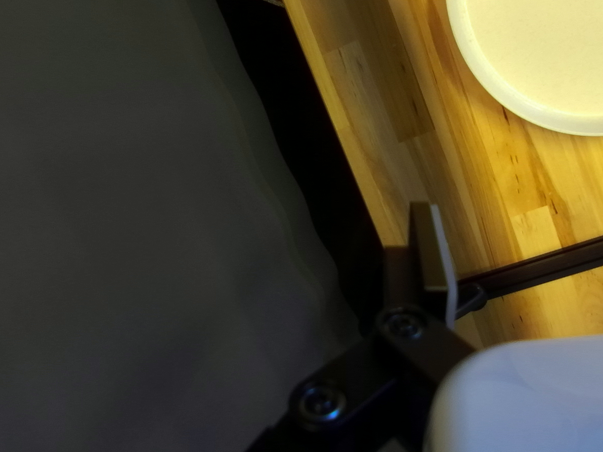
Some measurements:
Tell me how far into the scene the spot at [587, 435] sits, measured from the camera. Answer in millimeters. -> Its depth is about 62 mm.
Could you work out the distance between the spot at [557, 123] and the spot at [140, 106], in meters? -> Around 0.355 m, point to point.
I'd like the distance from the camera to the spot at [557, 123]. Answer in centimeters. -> That's 42.8 cm.
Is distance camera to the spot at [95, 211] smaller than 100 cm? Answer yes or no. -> yes
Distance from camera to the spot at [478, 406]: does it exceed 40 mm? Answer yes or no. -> yes
